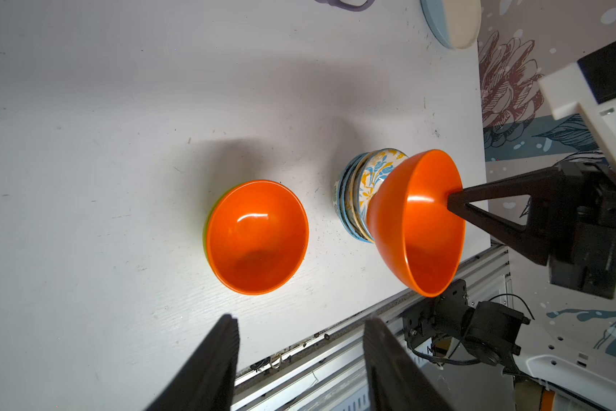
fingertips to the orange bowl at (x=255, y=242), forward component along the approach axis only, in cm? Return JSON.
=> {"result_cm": 18.0}
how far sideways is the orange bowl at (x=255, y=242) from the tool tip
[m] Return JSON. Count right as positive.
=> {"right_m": -0.059}
